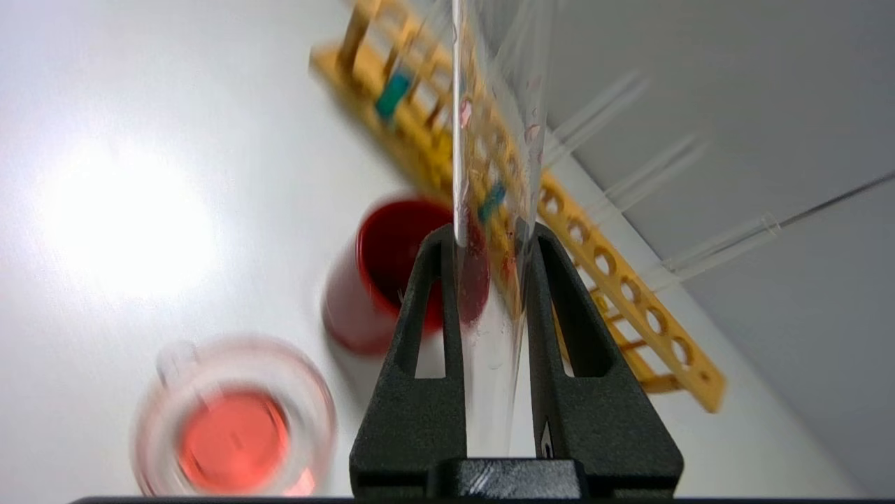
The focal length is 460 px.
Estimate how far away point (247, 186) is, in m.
0.314
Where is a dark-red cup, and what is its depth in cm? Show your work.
Position in the image: (396, 218)
Endpoints: (341, 345), (413, 200)
Size in pixels = sqrt((413 - 341)^2 + (345 - 200)^2) = 162 px
Physical size: about 10.2 cm
Depth = focal length * physical size / size in pixels = 460 * 10.2 / 162 = 29.0 cm
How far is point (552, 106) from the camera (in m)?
0.518
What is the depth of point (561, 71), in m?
0.491
